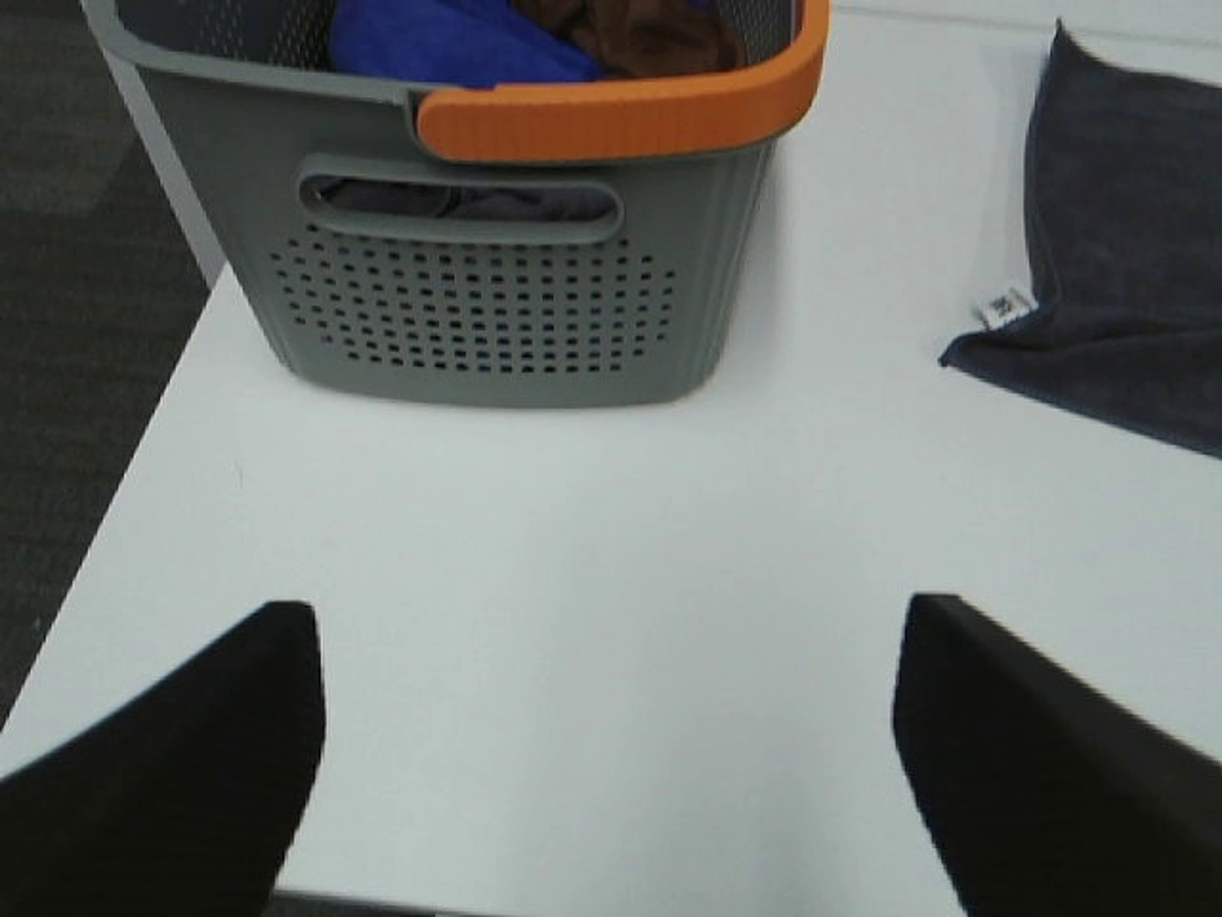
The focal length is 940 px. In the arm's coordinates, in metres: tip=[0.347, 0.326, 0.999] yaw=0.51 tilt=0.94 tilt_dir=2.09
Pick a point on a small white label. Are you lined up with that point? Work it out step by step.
Small white label: at (1016, 304)
Going straight down, the gripper lands at: (595, 908)
Gap right in the image ~ 0.218 m
Gap up in the image ~ 0.283 m
Image right, in the arm's axes = (cos(yaw), sin(yaw)) = (cos(0.51), sin(0.51)) = (0.873, 0.488)
Image up, in the arm's axes = (-sin(yaw), cos(yaw)) = (-0.488, 0.873)
Move = gap right * image right + gap up * image up = 0.218 * (0.873, 0.488) + 0.283 * (-0.488, 0.873) = (0.052, 0.353) m
Target = tip + move = (0.347, 0.326) + (0.052, 0.353) = (0.399, 0.679) m
Distance to move = sqrt(0.052**2 + 0.353**2) = 0.357 m
Lined up (within 0.02 m)? 0.357 >= 0.02, so no
